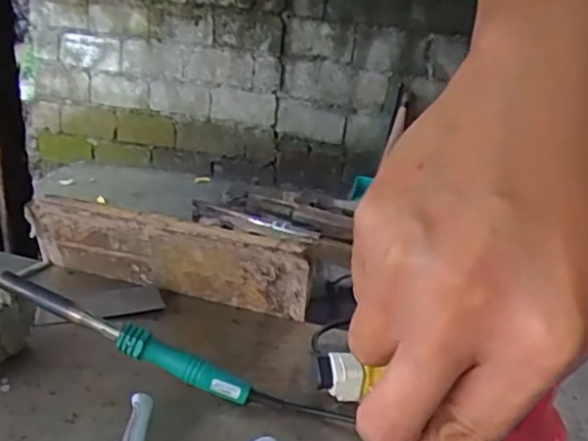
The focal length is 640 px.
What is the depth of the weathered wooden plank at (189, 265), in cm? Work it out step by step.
Opposite edges: (35, 222), (310, 283)
Physical span ~ 31.4 cm
Span in pixels = sqrt((310 - 35)**2 + (283 - 222)**2) = 282 px
Distance from the camera = focal length * physical span / span in pixels = 640 * 31.4 / 282 = 71.3 cm
